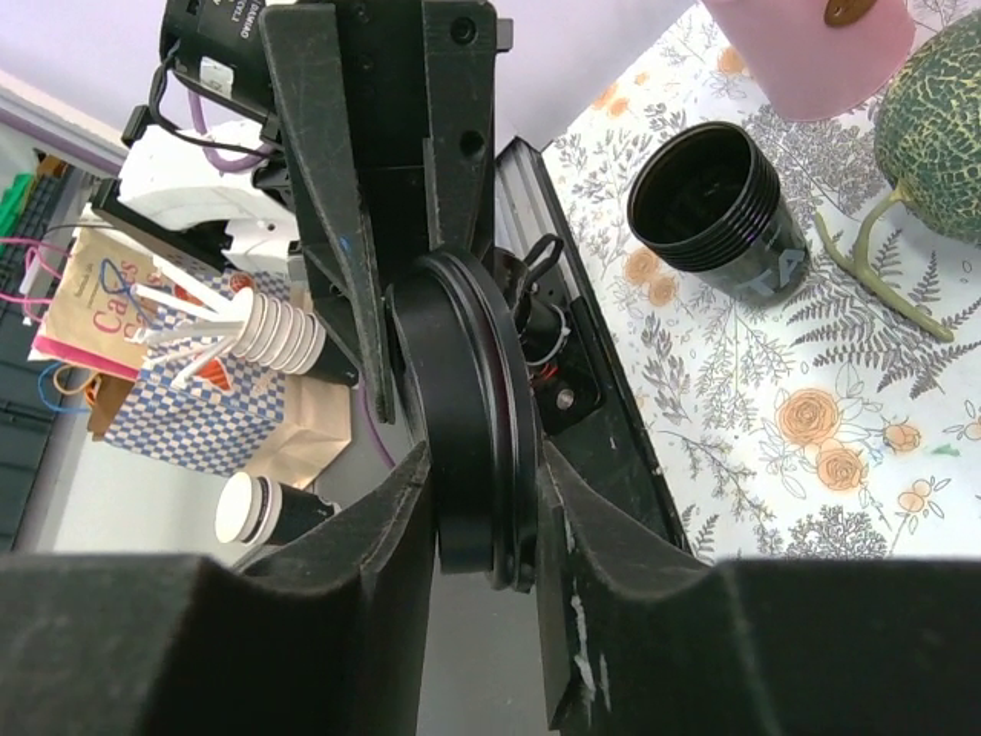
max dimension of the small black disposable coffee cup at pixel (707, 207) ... 137 millimetres
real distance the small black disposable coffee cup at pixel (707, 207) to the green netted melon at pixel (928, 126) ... 145 millimetres
